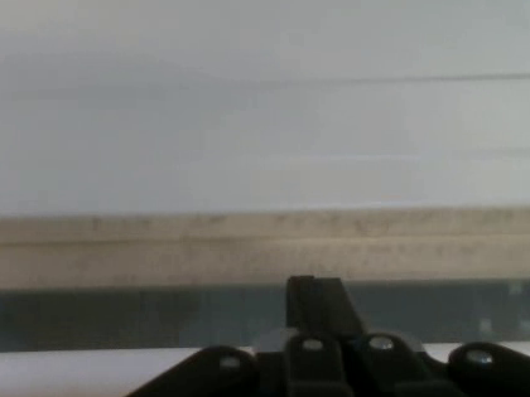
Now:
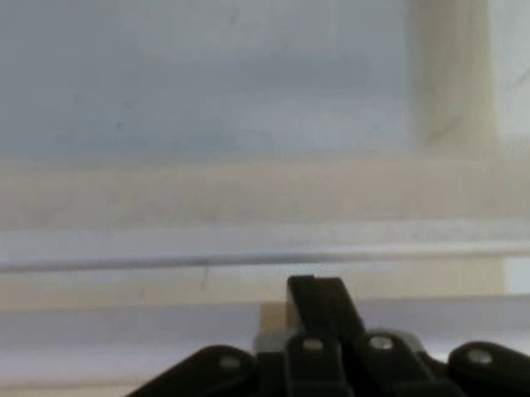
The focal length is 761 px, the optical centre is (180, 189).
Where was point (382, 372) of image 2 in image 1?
on the gripper
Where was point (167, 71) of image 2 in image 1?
out of view
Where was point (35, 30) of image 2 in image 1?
out of view
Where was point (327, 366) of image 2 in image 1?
on the gripper
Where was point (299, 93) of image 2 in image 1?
out of view
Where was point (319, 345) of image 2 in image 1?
on the gripper
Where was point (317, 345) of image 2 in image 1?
on the gripper
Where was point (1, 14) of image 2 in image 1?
out of view
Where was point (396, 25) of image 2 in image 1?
out of view
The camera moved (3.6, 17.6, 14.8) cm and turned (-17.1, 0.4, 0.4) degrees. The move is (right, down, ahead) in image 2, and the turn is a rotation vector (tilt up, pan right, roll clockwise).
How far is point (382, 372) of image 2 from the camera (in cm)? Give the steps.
In image 1: it moves with the camera, so can't triangulate
Depth by eye ≈ 12.5 cm
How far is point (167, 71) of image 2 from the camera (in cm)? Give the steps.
In image 1: out of view, so can't triangulate
Depth by eye ≈ 36.2 cm
